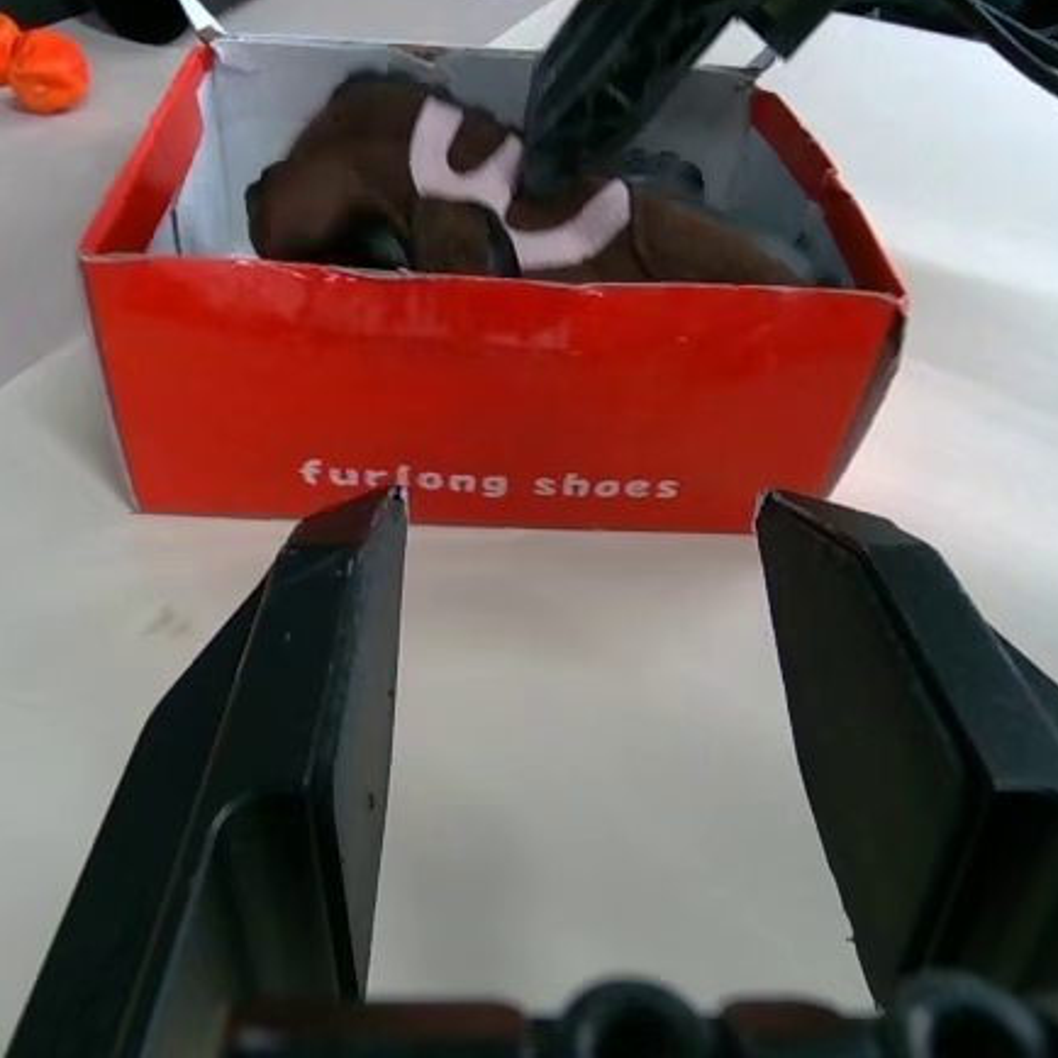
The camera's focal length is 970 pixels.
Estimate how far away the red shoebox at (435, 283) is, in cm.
22.2
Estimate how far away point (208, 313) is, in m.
0.217
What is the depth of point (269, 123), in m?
0.325
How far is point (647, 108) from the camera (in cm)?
24.3
